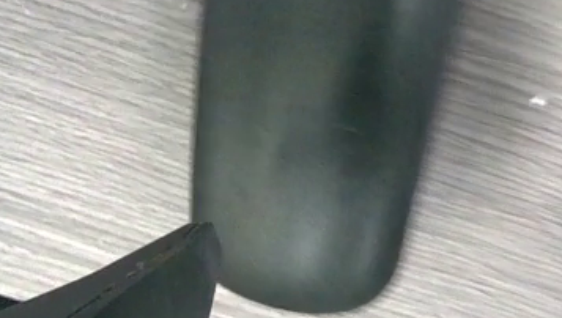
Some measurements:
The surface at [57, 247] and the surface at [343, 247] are 10 centimeters apart.
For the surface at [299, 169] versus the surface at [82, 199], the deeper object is the surface at [82, 199].
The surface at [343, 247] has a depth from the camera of 20 centimeters.
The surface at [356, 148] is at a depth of 19 centimeters.
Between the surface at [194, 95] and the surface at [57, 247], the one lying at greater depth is the surface at [57, 247].
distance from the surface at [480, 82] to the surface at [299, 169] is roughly 6 centimeters
